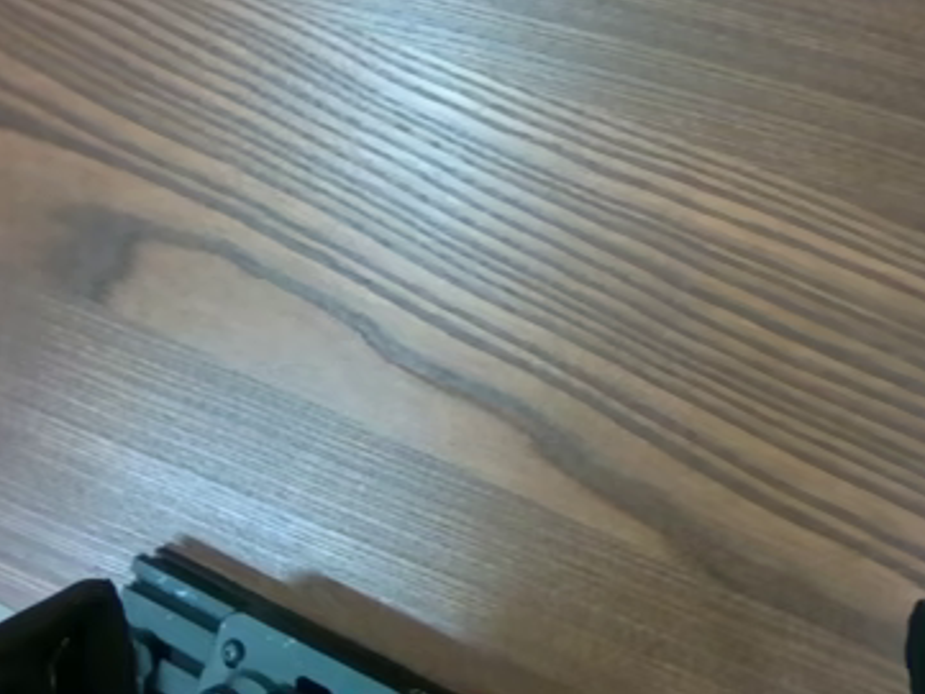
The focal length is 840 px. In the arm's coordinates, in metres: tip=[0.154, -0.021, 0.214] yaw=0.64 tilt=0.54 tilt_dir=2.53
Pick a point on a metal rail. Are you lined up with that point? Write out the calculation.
Metal rail: pixel (290, 677)
Where the gripper would land: (640, 451)
Gap right in the picture ≈ -0.131 m
Gap up in the picture ≈ -0.088 m
Picture right, in the arm's axes = (cos(yaw), sin(yaw)) = (cos(0.64), sin(0.64)) = (0.802, 0.597)
Picture up, in the arm's axes = (-sin(yaw), cos(yaw)) = (-0.597, 0.802)
Move = gap right · picture right + gap up · picture up = -0.131 · (0.802, 0.597) + (-0.088) · (-0.597, 0.802) = (-0.053, -0.149) m
New position = tip + move = (0.154, -0.021) + (-0.053, -0.149) = (0.101, -0.170) m
Length of the move = √((-0.053)² + (-0.149)²) = 0.158 m
Lined up (within 0.02 m)? 0.158 ≥ 0.02, so no
